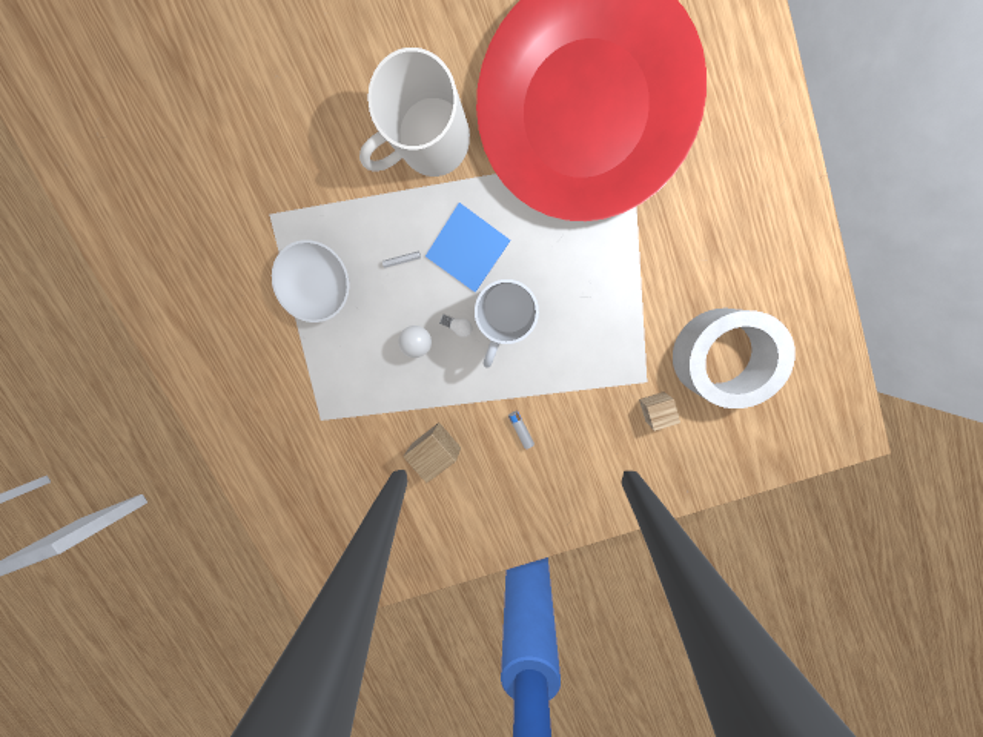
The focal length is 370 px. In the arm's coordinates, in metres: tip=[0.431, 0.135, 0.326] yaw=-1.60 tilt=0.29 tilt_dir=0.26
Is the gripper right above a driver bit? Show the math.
Driver bit: pixel (401, 260)
Going straight down, the gripper lands at: (518, 337)
Offset right in the picture ≈ -0.144 m
Offset up in the picture ≈ 0.092 m
Picture right, in the arm's axes = (cos(yaw), sin(yaw)) = (cos(-1.60), sin(-1.60)) = (-0.029, -1.000)
Picture up, in the arm's axes = (-sin(yaw), cos(yaw)) = (1.000, -0.029)
Move = offset right * picture right + offset up * picture up = -0.144 * (-0.029, -1.000) + 0.092 * (1.000, -0.029) = (0.096, 0.141) m
Goal = tip + move = (0.431, 0.135) + (0.096, 0.141) = (0.527, 0.276) m
Distance to move = sqrt(0.096^2 + 0.141^2) = 0.171 m
Lined up (within 0.02 m)? 0.171 >= 0.02, so no
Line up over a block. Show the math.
Block: pixel (432, 453)
Going straight down, the gripper lands at: (518, 337)
Offset right in the picture ≈ -0.103 m
Offset up in the picture ≈ -0.142 m
Picture right, in the arm's axes = (cos(yaw), sin(yaw)) = (cos(-1.60), sin(-1.60)) = (-0.029, -1.000)
Picture up, in the arm's axes = (-sin(yaw), cos(yaw)) = (1.000, -0.029)
Move = offset right * picture right + offset up * picture up = -0.103 * (-0.029, -1.000) + (-0.142) * (1.000, -0.029) = (-0.139, 0.107) m
Goal = tip + move = (0.431, 0.135) + (-0.139, 0.107) = (0.292, 0.242) m
Distance to move = sqrt((-0.139)^2 + 0.107^2) = 0.175 m
Lined up before moving (within 0.02 m)? 0.175 >= 0.02, so no
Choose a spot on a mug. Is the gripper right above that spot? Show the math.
Mug: pixel (506, 313)
Going straight down, the gripper lands at: (518, 337)
Offset right in the picture ≈ -0.016 m
Offset up in the picture ≈ 0.030 m
Picture right, in the arm's axes = (cos(yaw), sin(yaw)) = (cos(-1.60), sin(-1.60)) = (-0.029, -1.000)
Picture up, in the arm's axes = (-sin(yaw), cos(yaw)) = (1.000, -0.029)
Move = offset right * picture right + offset up * picture up = -0.016 * (-0.029, -1.000) + 0.030 * (1.000, -0.029) = (0.030, 0.015) m
Goal = tip + move = (0.431, 0.135) + (0.030, 0.015) = (0.461, 0.150) m
Distance to move = sqrt(0.030^2 + 0.015^2) = 0.034 m
Lined up (within 0.02 m)? 0.034 >= 0.02, so no
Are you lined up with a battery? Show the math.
Battery: pixel (521, 429)
Going straight down, the gripper lands at: (518, 337)
Offset right in the picture ≈ 0.007 m
Offset up in the picture ≈ -0.117 m
Picture right, in the arm's axes = (cos(yaw), sin(yaw)) = (cos(-1.60), sin(-1.60)) = (-0.029, -1.000)
Picture up, in the arm's axes = (-sin(yaw), cos(yaw)) = (1.000, -0.029)
Move = offset right * picture right + offset up * picture up = 0.007 * (-0.029, -1.000) + (-0.117) * (1.000, -0.029) = (-0.117, -0.004) m
Goal = tip + move = (0.431, 0.135) + (-0.117, -0.004) = (0.314, 0.131) m
Distance to move = sqrt((-0.117)^2 + (-0.004)^2) = 0.117 m
Lined up (within 0.02 m)? 0.117 >= 0.02, so no
